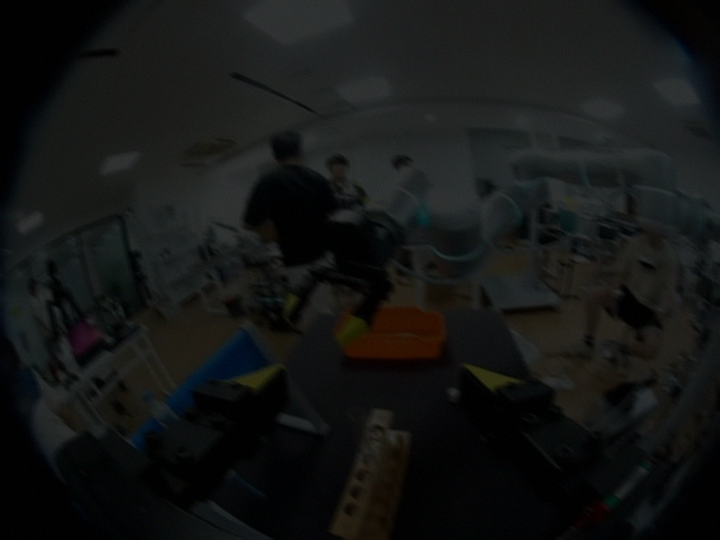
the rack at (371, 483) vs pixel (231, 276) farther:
pixel (231, 276)
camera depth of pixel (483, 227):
45 cm
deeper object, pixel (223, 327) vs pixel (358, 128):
pixel (358, 128)
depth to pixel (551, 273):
258 cm
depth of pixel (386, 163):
481 cm
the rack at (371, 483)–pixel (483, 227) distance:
50 cm
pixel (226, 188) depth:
470 cm
